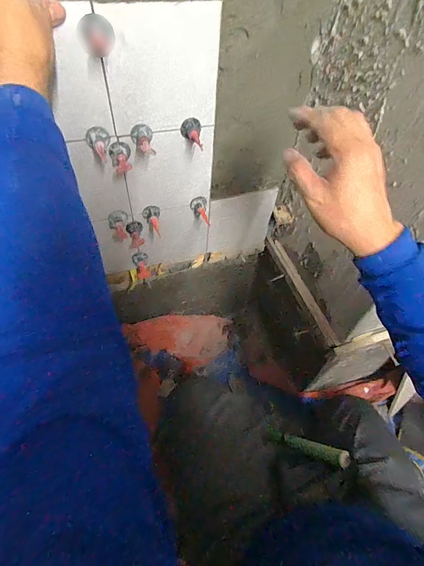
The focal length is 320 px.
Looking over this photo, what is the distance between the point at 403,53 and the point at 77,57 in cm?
38.2

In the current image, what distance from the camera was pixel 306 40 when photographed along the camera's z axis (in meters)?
0.48

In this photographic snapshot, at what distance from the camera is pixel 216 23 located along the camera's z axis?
402 mm

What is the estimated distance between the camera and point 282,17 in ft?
1.46

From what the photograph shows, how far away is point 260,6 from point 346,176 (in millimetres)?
304

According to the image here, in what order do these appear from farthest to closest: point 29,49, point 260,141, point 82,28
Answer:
1. point 260,141
2. point 82,28
3. point 29,49

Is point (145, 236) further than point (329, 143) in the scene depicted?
Yes

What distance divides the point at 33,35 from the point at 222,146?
0.33m

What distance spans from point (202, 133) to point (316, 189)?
0.883ft

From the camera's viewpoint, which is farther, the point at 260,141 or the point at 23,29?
the point at 260,141

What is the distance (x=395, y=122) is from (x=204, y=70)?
0.851 feet

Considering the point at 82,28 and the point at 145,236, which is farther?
the point at 145,236

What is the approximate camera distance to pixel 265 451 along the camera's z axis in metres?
0.66

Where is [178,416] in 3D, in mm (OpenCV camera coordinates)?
(-92, 367, 893)

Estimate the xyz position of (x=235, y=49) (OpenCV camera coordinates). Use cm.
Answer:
(3.3, -32.7, 45.3)

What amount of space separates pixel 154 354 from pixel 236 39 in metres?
0.73

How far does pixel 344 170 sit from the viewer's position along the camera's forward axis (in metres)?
0.29

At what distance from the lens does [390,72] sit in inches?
15.74

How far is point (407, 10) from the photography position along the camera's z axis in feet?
1.19

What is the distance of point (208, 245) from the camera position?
0.74 metres

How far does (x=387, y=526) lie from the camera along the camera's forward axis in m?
0.53

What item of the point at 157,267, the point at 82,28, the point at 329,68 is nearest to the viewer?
the point at 82,28

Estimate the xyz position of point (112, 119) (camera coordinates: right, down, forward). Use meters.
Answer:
(-0.139, -0.227, 0.449)
